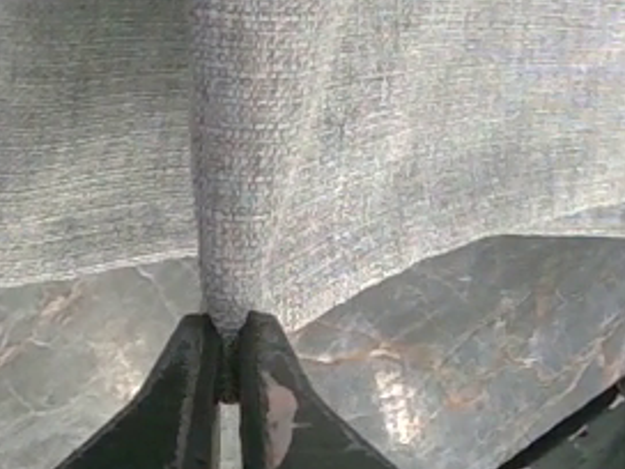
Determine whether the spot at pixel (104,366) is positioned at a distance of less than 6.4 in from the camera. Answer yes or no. no
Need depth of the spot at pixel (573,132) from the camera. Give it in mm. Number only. 262
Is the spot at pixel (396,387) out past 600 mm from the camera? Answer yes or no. no
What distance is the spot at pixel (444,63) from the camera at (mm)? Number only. 223
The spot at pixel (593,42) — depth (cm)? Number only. 25.4
